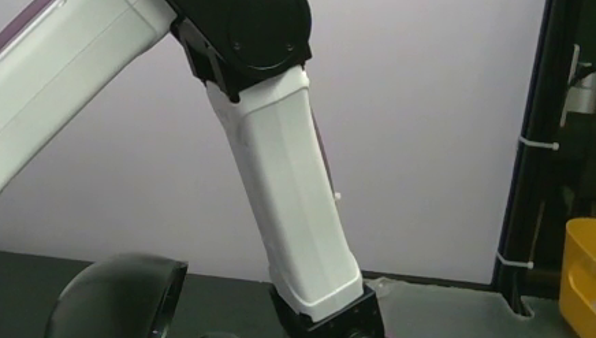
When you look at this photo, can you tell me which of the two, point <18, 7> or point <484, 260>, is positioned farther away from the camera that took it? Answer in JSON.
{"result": "point <484, 260>"}
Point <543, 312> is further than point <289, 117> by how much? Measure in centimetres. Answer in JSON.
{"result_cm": 42.5}
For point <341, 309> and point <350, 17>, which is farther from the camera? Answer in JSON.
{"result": "point <350, 17>"}
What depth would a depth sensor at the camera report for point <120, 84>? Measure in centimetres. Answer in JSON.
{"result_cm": 75.7}
